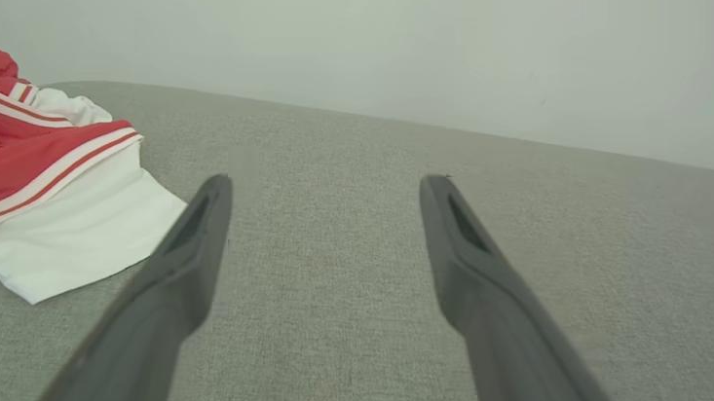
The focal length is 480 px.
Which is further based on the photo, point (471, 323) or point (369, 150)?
point (369, 150)

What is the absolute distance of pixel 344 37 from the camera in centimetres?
61.4

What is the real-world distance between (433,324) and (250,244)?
11.7 centimetres

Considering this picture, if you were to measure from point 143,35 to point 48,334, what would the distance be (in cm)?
48.1

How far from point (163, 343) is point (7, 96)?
1.092 ft

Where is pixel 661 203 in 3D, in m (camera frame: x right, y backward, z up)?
(0.275, -0.454, -0.002)

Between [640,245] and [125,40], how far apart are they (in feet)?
2.018

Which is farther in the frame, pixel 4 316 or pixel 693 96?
pixel 693 96

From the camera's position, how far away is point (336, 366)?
247 mm

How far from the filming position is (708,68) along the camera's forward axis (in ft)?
2.237

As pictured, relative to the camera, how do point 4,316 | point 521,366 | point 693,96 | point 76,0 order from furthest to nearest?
point 693,96 → point 76,0 → point 4,316 → point 521,366

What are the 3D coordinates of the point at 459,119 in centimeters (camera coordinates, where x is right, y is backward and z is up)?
(14.6, -69.5, 11.9)

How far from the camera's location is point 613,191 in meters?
0.456

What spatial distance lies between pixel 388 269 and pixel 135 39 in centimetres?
49.8

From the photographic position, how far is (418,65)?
2.117 feet

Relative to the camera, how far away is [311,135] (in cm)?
42.5

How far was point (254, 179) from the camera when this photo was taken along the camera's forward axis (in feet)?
1.152

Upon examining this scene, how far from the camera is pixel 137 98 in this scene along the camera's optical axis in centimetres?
44.3

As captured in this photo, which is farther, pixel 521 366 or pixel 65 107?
pixel 65 107

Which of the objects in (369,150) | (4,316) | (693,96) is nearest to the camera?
(4,316)

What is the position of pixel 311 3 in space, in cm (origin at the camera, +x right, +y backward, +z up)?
(-6.0, -58.5, 25.3)

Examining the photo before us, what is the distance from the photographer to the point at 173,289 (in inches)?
3.08

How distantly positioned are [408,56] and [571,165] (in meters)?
0.261
